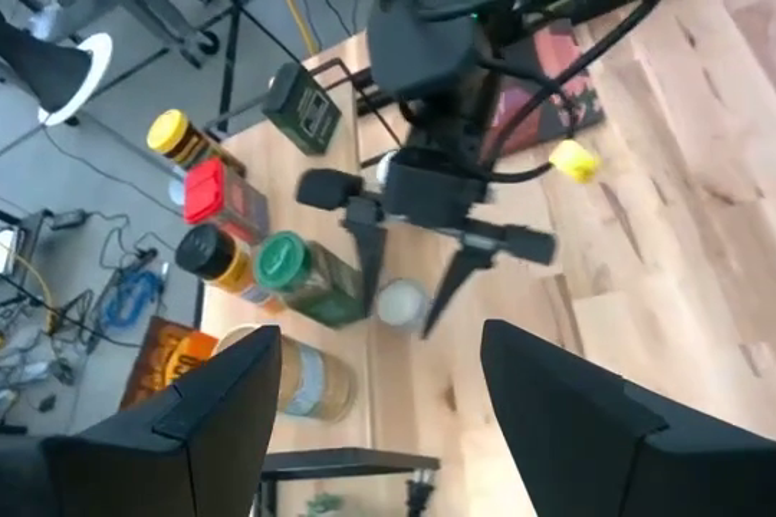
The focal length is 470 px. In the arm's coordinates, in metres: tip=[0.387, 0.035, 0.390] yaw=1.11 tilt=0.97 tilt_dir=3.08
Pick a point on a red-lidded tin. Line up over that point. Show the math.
Red-lidded tin: at (224, 203)
Going straight down, the gripper lands at: (577, 475)
Offset right in the picture ~ -0.236 m
Offset up in the picture ~ 0.232 m
Picture right, in the arm's axes = (cos(yaw), sin(yaw)) = (cos(1.11), sin(1.11)) = (0.445, 0.896)
Picture up, in the arm's axes = (-sin(yaw), cos(yaw)) = (-0.896, 0.445)
Move = offset right * picture right + offset up * picture up = -0.236 * (0.445, 0.896) + 0.232 * (-0.896, 0.445) = (-0.313, -0.108) m
Target = tip + move = (0.387, 0.035) + (-0.313, -0.108) = (0.074, -0.073) m
Distance to move = sqrt((-0.313)**2 + (-0.108)**2) = 0.331 m
Already lined up (within 0.02 m)? 0.331 >= 0.02, so no
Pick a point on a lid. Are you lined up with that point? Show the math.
Lid: at (206, 250)
Going straight down, the gripper lands at: (577, 475)
Offset right in the picture ~ -0.210 m
Offset up in the picture ~ 0.154 m
Picture right, in the arm's axes = (cos(yaw), sin(yaw)) = (cos(1.11), sin(1.11)) = (0.445, 0.896)
Picture up, in the arm's axes = (-sin(yaw), cos(yaw)) = (-0.896, 0.445)
Move = offset right * picture right + offset up * picture up = -0.210 * (0.445, 0.896) + 0.154 * (-0.896, 0.445) = (-0.231, -0.120) m
Target = tip + move = (0.387, 0.035) + (-0.231, -0.120) = (0.156, -0.085) m
Distance to move = sqrt((-0.231)**2 + (-0.120)**2) = 0.260 m
Lined up (within 0.02 m)? 0.260 >= 0.02, so no
